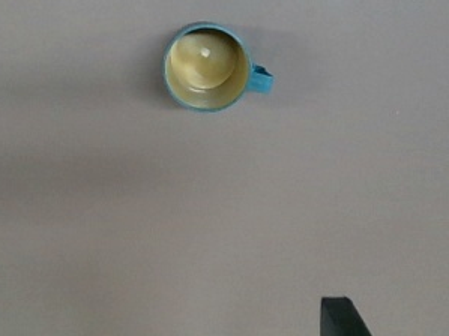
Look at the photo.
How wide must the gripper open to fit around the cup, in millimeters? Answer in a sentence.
The real-world width of the cup is close to 91 millimetres.

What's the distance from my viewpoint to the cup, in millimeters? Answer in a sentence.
The depth of the cup is 625 millimetres.

